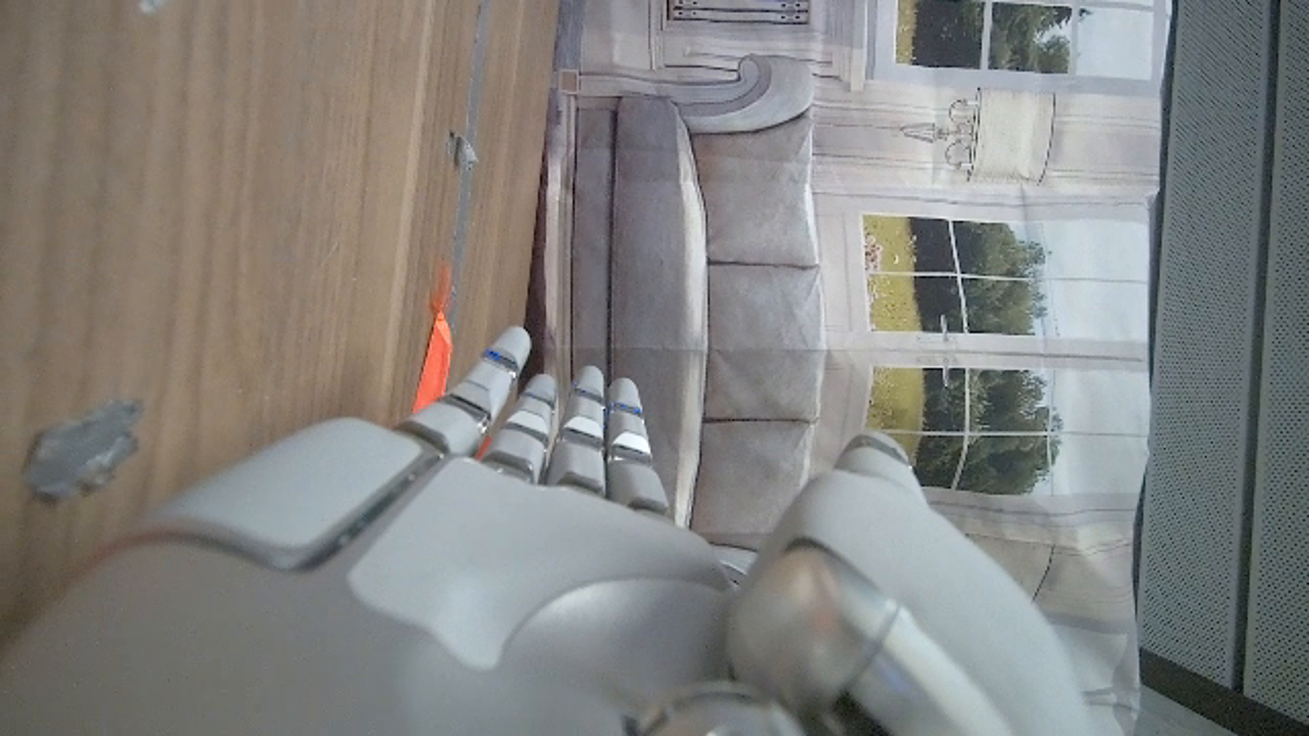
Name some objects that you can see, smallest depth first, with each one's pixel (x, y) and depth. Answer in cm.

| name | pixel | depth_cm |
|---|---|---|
| orange plastic piece | [432, 381] | 29.3 |
| printed room backdrop | [982, 178] | 63.3 |

